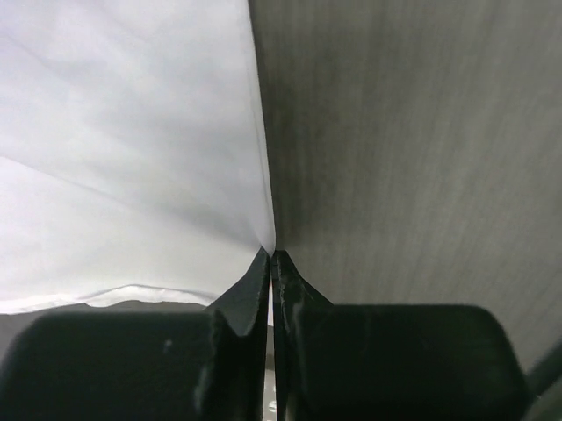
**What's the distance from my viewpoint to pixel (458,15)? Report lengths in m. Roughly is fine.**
around 0.09 meters

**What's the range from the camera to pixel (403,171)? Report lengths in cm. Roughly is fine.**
around 12 centimeters

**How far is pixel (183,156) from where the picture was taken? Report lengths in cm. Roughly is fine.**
around 13 centimeters

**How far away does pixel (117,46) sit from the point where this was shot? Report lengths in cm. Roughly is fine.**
around 11 centimeters

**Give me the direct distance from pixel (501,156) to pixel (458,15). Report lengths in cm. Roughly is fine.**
around 5 centimeters

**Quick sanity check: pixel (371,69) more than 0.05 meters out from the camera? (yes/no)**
yes

